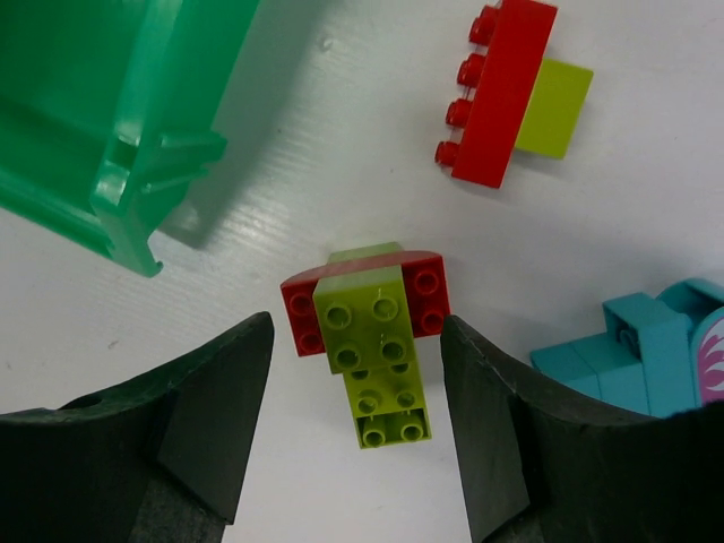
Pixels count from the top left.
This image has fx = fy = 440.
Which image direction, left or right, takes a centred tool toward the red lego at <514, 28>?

right

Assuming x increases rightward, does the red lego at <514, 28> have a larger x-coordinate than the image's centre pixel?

yes

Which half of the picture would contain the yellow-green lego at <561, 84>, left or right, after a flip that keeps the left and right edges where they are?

right

